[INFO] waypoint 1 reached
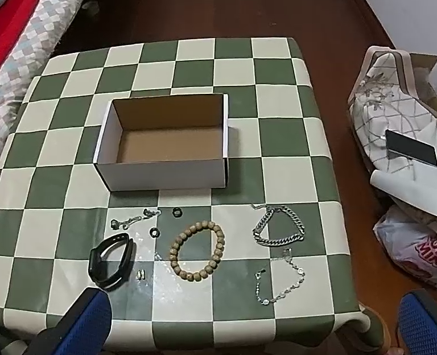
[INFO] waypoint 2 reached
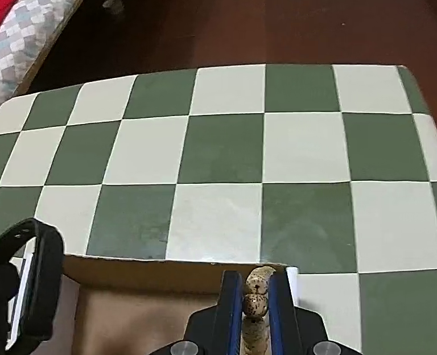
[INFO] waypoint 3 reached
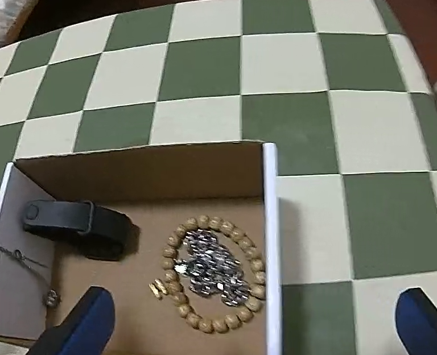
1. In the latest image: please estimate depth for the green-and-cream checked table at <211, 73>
31.7 centimetres
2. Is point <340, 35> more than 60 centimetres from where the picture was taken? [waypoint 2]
Yes
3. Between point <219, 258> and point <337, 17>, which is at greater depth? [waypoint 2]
Point <337, 17>
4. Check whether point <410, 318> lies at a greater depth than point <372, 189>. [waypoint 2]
No
